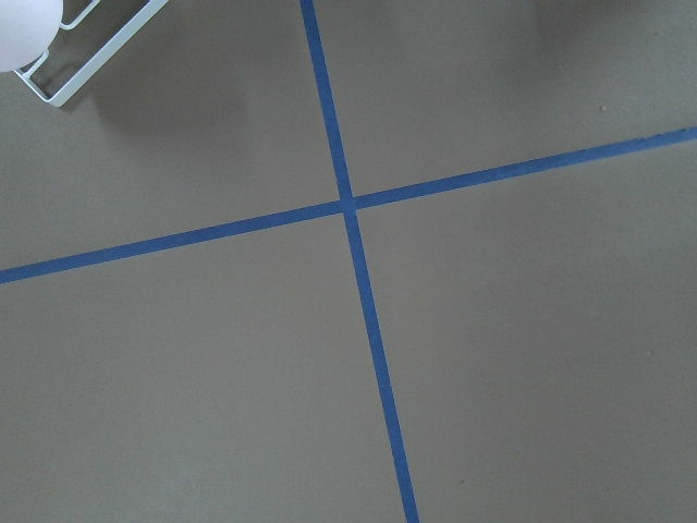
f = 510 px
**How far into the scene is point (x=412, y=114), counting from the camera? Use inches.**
Close to 15.4 in.

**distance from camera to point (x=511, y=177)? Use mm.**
Maybe 391 mm.

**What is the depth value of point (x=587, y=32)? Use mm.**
Roughly 387 mm from the viewpoint.

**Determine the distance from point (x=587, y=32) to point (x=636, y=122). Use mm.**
79 mm

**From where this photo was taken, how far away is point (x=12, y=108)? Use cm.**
Close to 39.3 cm.

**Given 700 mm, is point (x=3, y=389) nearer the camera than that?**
Yes.

